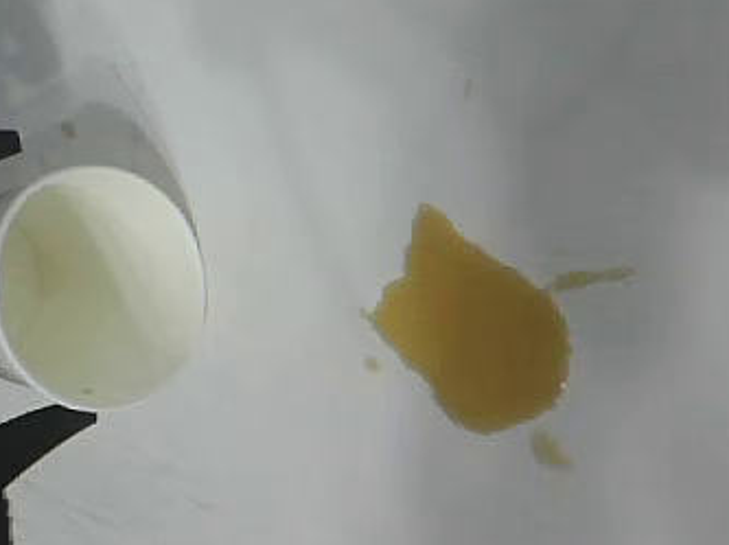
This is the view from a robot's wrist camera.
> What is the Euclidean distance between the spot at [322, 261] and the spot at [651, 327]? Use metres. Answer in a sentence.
The spot at [651, 327] lies at a distance from the spot at [322, 261] of about 0.094 m.
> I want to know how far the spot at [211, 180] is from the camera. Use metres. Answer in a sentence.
The depth of the spot at [211, 180] is 0.326 m.
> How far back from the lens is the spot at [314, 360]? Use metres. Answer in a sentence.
Looking through the camera, the spot at [314, 360] is about 0.319 m away.
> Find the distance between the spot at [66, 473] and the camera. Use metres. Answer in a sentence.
From the look of it, the spot at [66, 473] is 0.386 m from the camera.
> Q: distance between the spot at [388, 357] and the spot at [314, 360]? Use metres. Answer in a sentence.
A straight line from the spot at [388, 357] to the spot at [314, 360] would be 0.025 m long.
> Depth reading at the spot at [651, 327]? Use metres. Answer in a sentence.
The distance between the lens and the spot at [651, 327] is 0.262 m.
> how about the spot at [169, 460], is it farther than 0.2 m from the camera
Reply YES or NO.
YES.
